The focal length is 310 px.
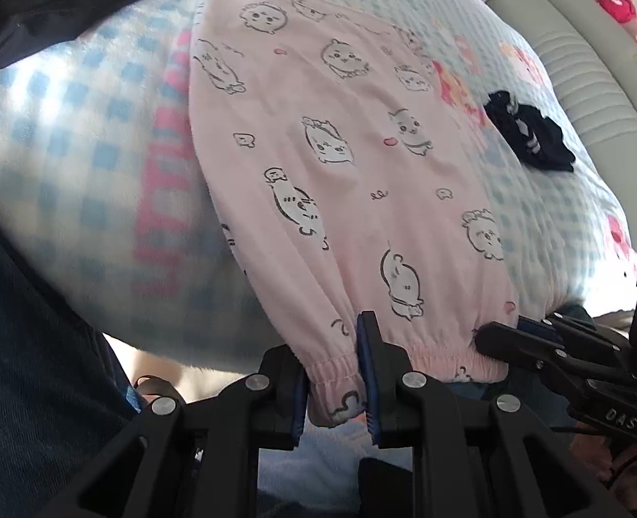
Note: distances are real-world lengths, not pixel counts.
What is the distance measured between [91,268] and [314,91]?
0.554ft

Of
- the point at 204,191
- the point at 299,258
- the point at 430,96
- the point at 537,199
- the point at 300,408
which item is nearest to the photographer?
the point at 300,408

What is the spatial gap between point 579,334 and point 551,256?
24.5cm

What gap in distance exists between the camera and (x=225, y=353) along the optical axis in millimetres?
169

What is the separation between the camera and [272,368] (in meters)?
0.090

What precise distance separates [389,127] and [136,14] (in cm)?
20.6

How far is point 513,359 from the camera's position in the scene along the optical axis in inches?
5.21

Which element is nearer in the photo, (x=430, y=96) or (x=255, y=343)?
(x=255, y=343)

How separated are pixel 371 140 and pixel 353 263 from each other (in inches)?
3.62

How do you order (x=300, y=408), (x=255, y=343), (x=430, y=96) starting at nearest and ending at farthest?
(x=300, y=408), (x=255, y=343), (x=430, y=96)

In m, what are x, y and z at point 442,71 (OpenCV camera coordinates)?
(0.180, -0.274, 0.367)

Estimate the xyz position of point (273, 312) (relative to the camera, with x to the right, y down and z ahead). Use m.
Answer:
(-0.014, 0.017, 0.096)

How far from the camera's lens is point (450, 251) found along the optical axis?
0.167 metres

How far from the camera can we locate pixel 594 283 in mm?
369

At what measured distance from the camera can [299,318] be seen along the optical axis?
9.5 centimetres

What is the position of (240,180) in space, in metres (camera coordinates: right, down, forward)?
(-0.032, -0.031, 0.119)

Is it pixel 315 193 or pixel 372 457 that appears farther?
pixel 372 457

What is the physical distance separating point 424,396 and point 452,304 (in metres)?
0.095

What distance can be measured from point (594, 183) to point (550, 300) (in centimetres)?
40.8

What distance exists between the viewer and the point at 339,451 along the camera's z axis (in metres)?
0.227

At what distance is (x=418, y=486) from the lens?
0.162ft

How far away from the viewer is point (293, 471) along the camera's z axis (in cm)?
21.4

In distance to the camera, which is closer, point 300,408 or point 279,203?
point 300,408
